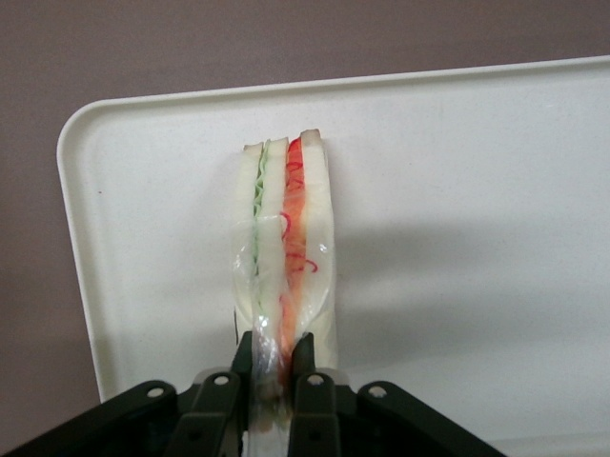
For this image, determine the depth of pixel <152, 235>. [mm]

Maybe 237 millimetres.

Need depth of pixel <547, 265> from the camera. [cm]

The camera is 24.3 centimetres from pixel <547, 265>.

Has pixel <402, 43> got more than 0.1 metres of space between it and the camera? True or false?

true

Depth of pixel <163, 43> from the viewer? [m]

Looks like 0.223 metres.

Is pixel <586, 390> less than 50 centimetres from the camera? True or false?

true

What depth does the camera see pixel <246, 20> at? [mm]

222 millimetres, roughly.

